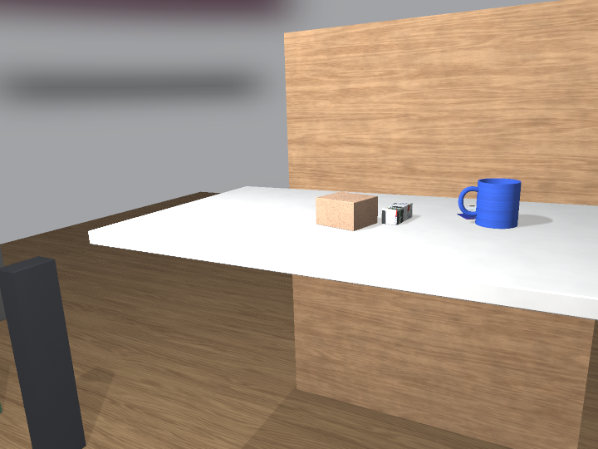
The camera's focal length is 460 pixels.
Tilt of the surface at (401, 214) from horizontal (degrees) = 89
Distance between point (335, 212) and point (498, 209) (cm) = 31.5
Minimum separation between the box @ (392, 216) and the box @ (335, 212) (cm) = 0.9
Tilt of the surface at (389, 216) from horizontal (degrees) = 90
